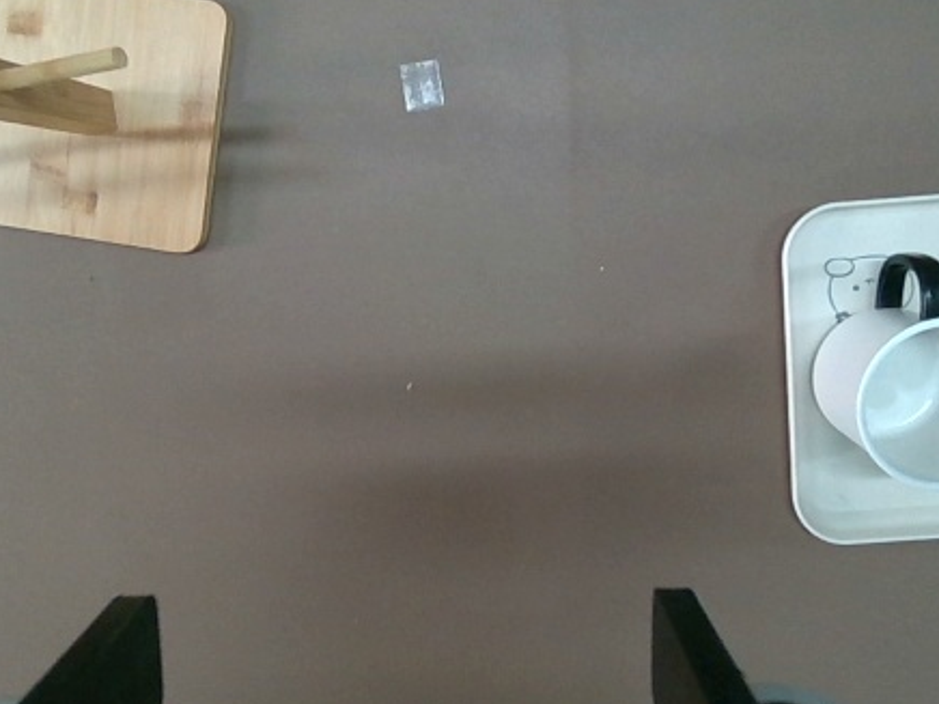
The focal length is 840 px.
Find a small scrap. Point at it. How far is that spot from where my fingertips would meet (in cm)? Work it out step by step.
Where the fingertips would meet: pixel (411, 611), depth: about 16.4 cm
Small scrap: pixel (423, 87), depth: about 52.7 cm
Forward = object depth - fingertip depth = 52.7 - 16.4 = 36.3 cm
Right of the fingertips: about -1.5 cm
Down from the fingertips: about -19.4 cm
Straight-line distance = sqrt(forward^2 + right^2 + down^2) = sqrt(36.3^2 + (-1.5)^2 + (-19.4)^2) = 41.2 cm
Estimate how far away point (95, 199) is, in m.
0.537
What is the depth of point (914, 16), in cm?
50.9
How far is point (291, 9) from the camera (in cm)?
52.7
